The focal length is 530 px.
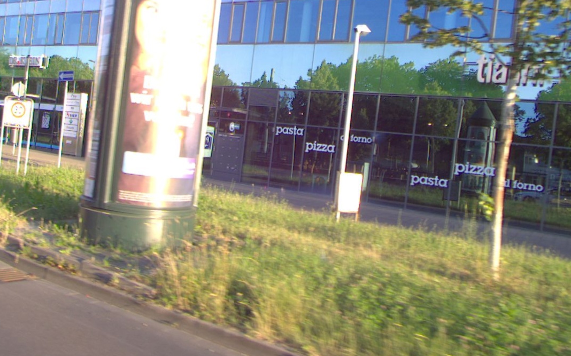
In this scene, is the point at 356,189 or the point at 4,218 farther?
the point at 356,189

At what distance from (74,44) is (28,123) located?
15.7 m

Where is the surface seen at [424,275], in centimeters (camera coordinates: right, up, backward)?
(174, -118, -690)

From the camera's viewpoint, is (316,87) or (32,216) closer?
(32,216)

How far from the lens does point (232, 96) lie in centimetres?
5061

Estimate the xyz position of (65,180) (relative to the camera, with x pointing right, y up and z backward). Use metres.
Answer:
(-4.82, -0.06, -11.18)

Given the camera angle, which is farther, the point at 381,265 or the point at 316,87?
the point at 316,87

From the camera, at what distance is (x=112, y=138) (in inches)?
242

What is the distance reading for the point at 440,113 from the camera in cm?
4111

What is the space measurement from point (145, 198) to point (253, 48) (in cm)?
1594

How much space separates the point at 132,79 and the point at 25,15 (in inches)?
1060

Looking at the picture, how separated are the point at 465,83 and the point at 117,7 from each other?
543 inches

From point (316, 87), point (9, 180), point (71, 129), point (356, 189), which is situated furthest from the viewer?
point (71, 129)

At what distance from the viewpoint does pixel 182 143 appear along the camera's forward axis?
21.1ft

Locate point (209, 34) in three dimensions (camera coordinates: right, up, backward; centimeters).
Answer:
(-98, 179, -671)

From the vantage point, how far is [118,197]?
20.2ft

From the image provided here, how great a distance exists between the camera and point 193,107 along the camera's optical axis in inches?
256

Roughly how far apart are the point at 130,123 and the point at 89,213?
118 centimetres

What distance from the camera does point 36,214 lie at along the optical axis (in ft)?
24.5

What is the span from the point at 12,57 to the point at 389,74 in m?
21.7

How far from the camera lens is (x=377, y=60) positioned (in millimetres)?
18809

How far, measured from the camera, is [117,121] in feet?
20.2

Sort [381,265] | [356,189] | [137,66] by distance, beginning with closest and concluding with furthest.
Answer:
1. [137,66]
2. [381,265]
3. [356,189]
